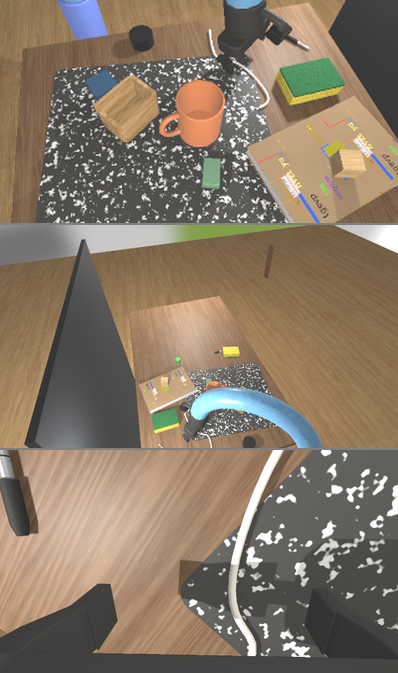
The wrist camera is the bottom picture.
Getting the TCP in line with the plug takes 12.4 centimetres left and 5.8 centimetres up.
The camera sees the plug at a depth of 12.9 centimetres.
